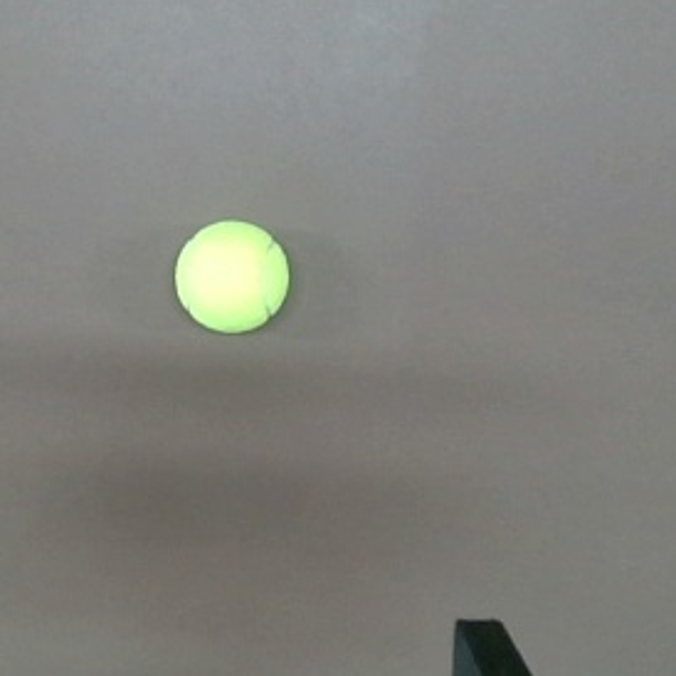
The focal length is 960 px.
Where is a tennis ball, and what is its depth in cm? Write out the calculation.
Position in the image: (230, 265)
Opposite edges: (193, 317), (272, 238)
Span in the image = sqrt((272 - 193)^2 + (317 - 238)^2) = 112 px
Real span: about 6.4 cm
Depth = focal length * real span / span in the image = 960 * 6.4 / 112 = 54.9 cm
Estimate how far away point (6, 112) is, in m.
0.586
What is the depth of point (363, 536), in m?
0.614
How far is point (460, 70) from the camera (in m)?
0.574
